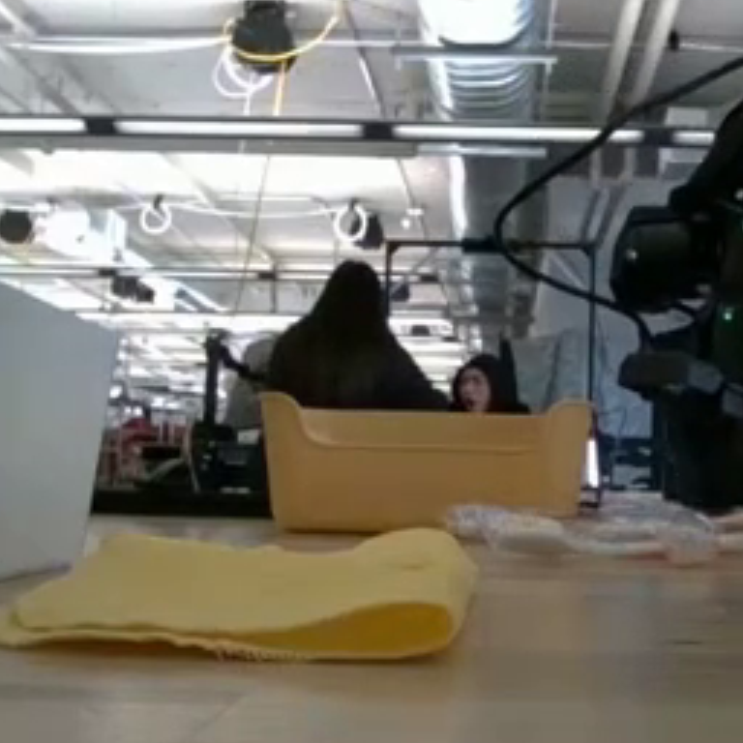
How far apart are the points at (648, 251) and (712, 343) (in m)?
0.086
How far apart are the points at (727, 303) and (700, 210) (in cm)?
7.6
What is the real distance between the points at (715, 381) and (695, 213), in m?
0.148
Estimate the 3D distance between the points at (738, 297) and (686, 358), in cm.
8.7
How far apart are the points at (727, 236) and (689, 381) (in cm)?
13.3
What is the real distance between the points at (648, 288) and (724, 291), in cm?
6.6
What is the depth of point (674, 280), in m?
0.641
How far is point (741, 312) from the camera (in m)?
0.594
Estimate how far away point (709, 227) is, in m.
0.639
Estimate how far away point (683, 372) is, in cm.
53.3
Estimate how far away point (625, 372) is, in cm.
56.5
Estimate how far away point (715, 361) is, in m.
0.554
